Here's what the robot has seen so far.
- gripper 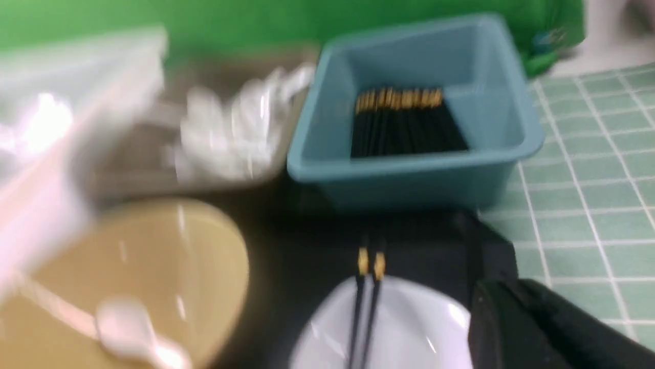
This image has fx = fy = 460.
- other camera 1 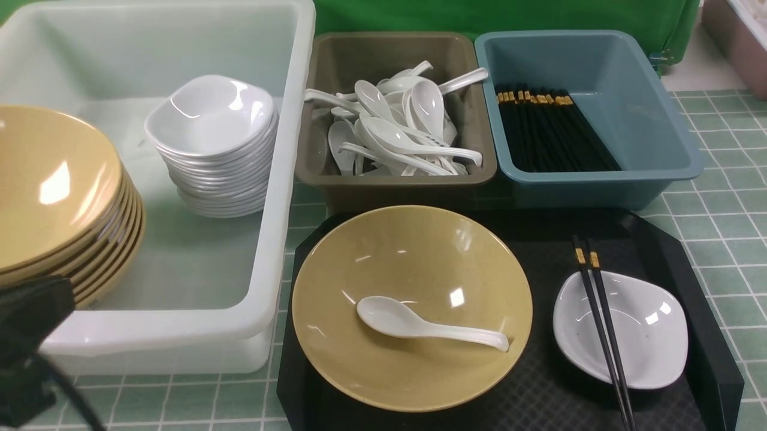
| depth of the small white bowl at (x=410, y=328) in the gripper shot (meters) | 0.36 |
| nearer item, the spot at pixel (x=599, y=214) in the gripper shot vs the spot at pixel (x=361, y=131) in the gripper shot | spot at pixel (x=599, y=214) in the gripper shot |
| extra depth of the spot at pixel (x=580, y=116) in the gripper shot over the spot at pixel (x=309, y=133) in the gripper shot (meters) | 0.08 |
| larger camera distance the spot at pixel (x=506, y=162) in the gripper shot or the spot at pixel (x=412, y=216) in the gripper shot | spot at pixel (x=412, y=216) in the gripper shot |
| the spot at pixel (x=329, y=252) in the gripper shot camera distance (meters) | 0.45 |
